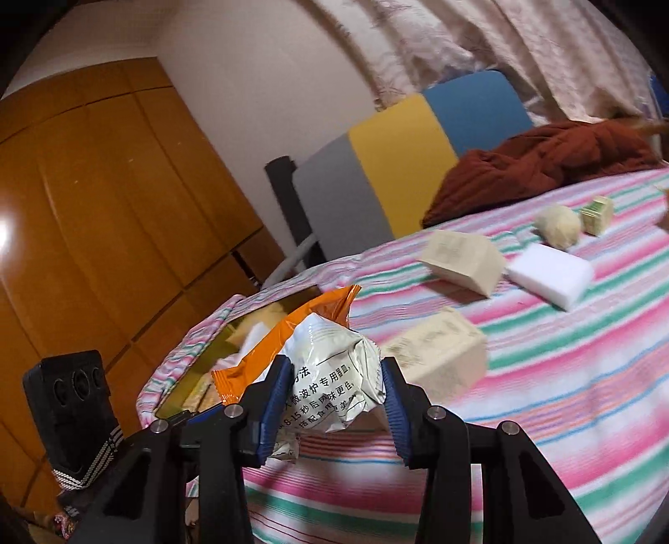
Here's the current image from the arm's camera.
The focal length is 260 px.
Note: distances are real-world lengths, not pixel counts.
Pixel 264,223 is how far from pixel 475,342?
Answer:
169 cm
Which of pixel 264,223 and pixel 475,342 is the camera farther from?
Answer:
pixel 264,223
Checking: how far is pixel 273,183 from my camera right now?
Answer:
132 cm
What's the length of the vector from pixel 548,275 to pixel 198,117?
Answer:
201 cm
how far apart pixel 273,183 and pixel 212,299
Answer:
71 cm
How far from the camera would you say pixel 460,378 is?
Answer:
17 cm
